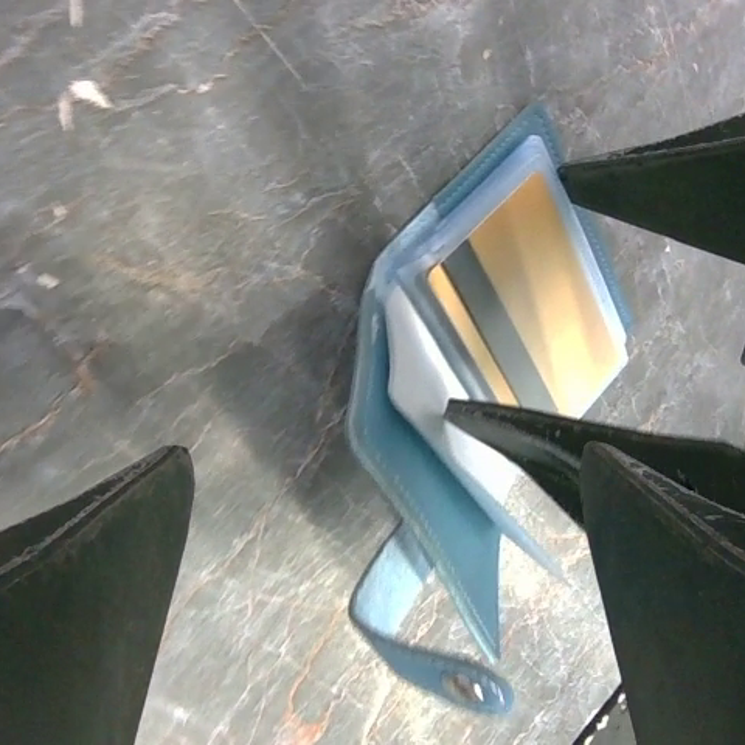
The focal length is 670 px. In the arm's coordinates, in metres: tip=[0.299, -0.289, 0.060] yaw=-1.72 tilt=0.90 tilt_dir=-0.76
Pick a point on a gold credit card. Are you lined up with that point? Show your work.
Gold credit card: pixel (511, 287)
Where the gripper would land if lowered vertically: (279, 413)
Gap right in the image ~ 0.083 m
Gap up in the image ~ 0.032 m
Image right, in the arm's axes = (cos(yaw), sin(yaw)) = (cos(-1.72), sin(-1.72)) = (-0.149, -0.989)
Image up, in the arm's axes = (-sin(yaw), cos(yaw)) = (0.989, -0.149)
Move = gap right * image right + gap up * image up = 0.083 * (-0.149, -0.989) + 0.032 * (0.989, -0.149) = (0.019, -0.087) m
New position = tip + move = (0.299, -0.289) + (0.019, -0.087) = (0.318, -0.376) m
Length of the move = sqrt(0.019**2 + (-0.087)**2) = 0.089 m
Lined up (within 0.02 m)? 0.089 >= 0.02, so no
